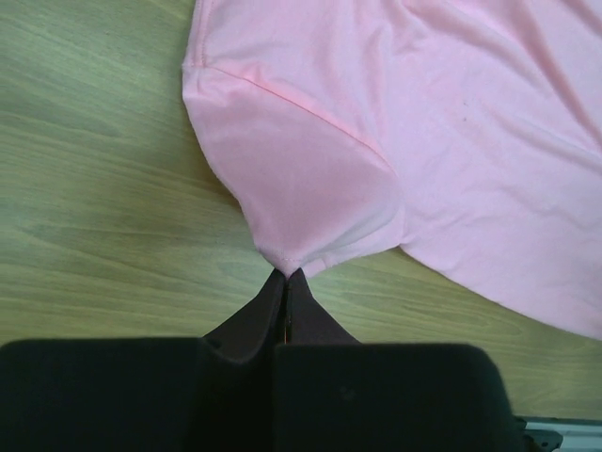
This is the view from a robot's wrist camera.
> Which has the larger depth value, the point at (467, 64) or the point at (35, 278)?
Seen from the camera, of the point at (467, 64) and the point at (35, 278) the further one is the point at (467, 64).
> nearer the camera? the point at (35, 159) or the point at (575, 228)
Of the point at (35, 159) and the point at (575, 228), the one in front from the camera's view is the point at (35, 159).
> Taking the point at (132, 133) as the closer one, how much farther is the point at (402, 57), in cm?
Compared with the point at (132, 133), the point at (402, 57) is farther from the lens by 6.0cm.
